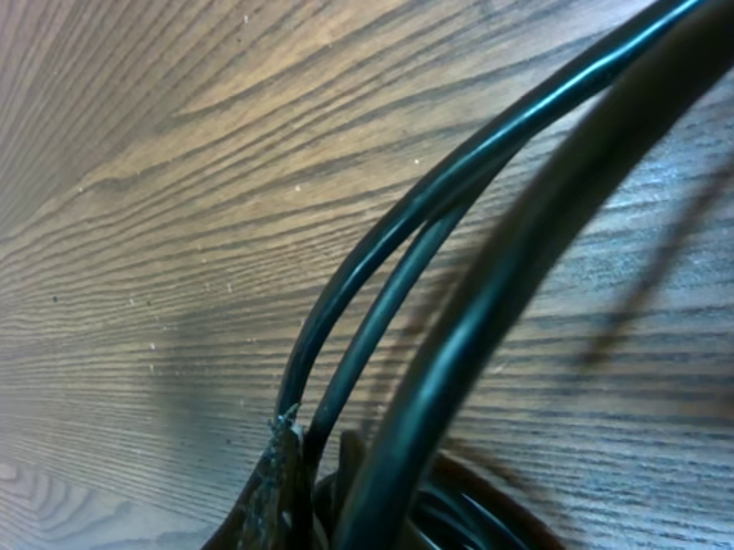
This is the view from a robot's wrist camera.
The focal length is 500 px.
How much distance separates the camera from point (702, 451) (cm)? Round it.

10

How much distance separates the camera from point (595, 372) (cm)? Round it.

11

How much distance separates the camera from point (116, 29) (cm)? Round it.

19

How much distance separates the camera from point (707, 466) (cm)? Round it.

10

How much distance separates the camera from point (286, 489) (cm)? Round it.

7

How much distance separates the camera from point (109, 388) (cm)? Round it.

24

